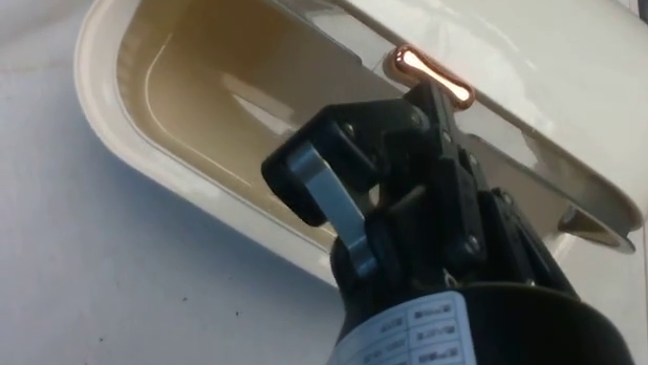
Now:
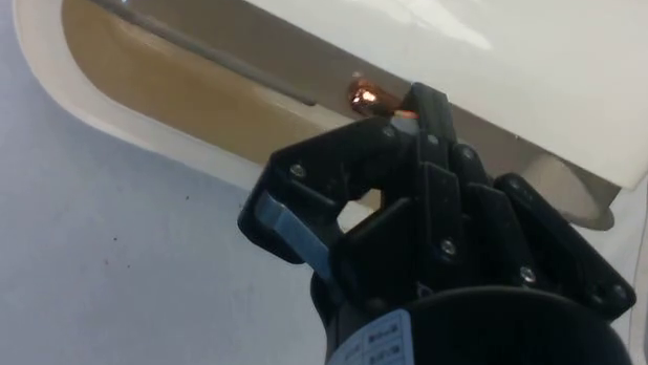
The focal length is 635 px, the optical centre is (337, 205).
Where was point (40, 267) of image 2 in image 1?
[14, 364]
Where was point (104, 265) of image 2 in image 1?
out of view
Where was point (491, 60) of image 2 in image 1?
[506, 66]
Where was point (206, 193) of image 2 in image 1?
[204, 296]
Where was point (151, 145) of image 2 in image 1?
[174, 185]
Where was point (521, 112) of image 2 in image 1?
[534, 118]
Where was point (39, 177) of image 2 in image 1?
[40, 261]
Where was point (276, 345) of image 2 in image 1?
out of view
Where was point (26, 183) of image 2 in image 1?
[26, 266]
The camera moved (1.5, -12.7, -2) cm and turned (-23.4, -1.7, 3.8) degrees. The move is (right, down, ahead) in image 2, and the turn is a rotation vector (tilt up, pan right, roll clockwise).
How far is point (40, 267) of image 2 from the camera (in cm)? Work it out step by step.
Same point in image 1: (14, 364)
Lens distortion: small
Without the rotation = (14, 364) rotated by (23.4, 1.7, -3.8) degrees = (47, 120)
Parallax in y = 120 - 267 = -147 px
Pixels from centre = 120 - 205 = -85 px
Depth = (focal length * move down - pixels from centre * move ahead) / parallax = (635 * (-12.7) - (-85) * (-2)) / (-147) = (-8064.5 - 170) / (-147) = -8234.5 / (-147) = 56.0 cm
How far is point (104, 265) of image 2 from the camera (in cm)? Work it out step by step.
Same point in image 1: out of view, so can't triangulate
Depth by eye ≈ 56.5 cm
